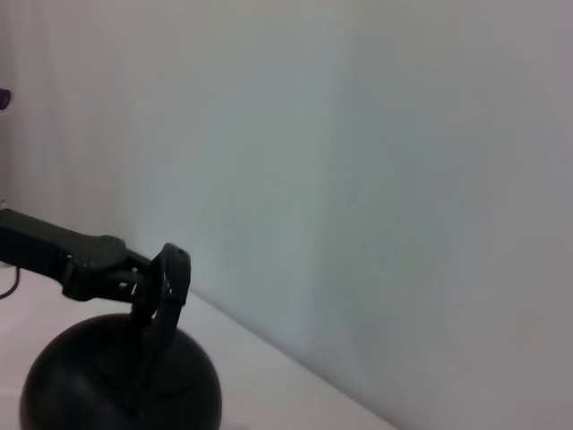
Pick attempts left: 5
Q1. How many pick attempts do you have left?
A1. I have 5 pick attempts left.

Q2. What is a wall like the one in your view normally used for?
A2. Enclosing or dividing a space

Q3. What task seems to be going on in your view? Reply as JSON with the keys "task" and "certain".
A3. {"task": "unclear; a dark arm-like part is at a rounded black object", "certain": false}

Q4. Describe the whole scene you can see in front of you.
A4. A plain, pale wall fills most of the view, meeting a light-coloured surface along a diagonal edge. At the lower left there is a rounded black object, with a dark jointed arm-like part reaching in from the left edge above it. The picture is slightly blurry and the rest of the scene is mostly bare.

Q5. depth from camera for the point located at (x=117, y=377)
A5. 35.2cm

